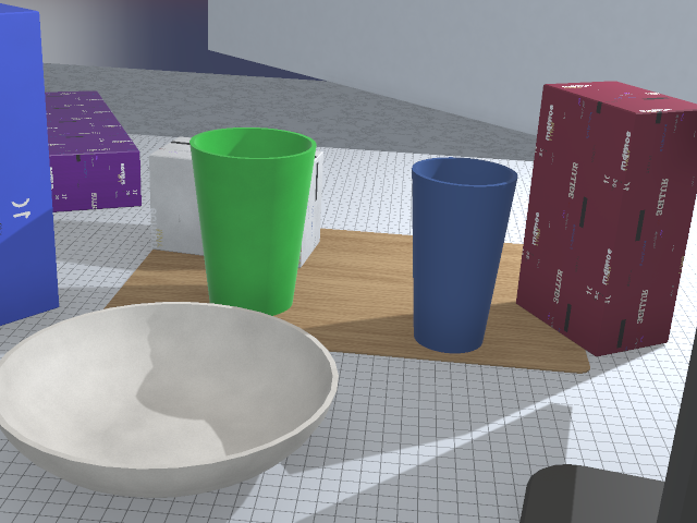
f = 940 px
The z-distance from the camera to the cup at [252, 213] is 60.0 cm.
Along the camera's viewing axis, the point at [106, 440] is 48.3 cm out.
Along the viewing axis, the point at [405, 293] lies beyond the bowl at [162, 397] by 16.3 cm.
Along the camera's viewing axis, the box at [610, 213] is 57.8 cm out.
